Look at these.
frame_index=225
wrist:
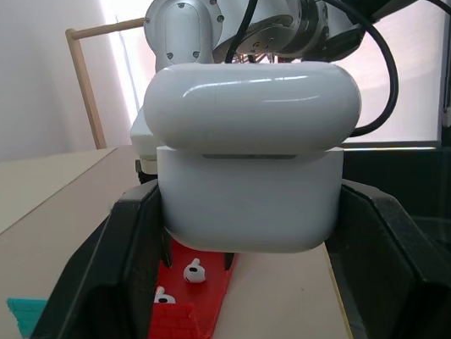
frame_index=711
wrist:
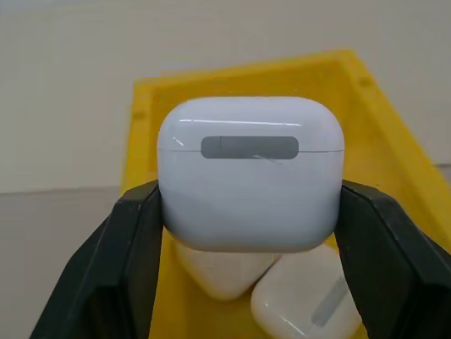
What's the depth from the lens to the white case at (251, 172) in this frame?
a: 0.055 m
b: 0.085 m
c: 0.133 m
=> b: 0.085 m
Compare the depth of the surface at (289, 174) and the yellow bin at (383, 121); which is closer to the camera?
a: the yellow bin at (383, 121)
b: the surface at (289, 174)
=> b: the surface at (289, 174)
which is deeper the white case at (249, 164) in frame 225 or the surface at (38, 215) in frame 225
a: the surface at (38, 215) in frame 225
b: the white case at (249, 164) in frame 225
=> a: the surface at (38, 215) in frame 225
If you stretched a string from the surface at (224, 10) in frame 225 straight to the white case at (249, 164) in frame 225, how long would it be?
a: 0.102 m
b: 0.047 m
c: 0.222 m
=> c: 0.222 m
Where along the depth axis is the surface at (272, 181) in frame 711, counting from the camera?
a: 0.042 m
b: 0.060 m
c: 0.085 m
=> c: 0.085 m
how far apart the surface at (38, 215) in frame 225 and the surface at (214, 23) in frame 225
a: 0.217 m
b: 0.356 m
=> b: 0.356 m
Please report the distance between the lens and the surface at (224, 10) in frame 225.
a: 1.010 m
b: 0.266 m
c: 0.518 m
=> b: 0.266 m
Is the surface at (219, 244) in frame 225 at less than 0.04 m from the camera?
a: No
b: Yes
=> a: No
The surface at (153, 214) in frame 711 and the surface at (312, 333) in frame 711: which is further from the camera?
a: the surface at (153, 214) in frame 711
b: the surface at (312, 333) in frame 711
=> b: the surface at (312, 333) in frame 711
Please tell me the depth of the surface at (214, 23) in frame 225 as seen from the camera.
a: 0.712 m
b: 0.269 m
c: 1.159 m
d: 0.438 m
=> b: 0.269 m
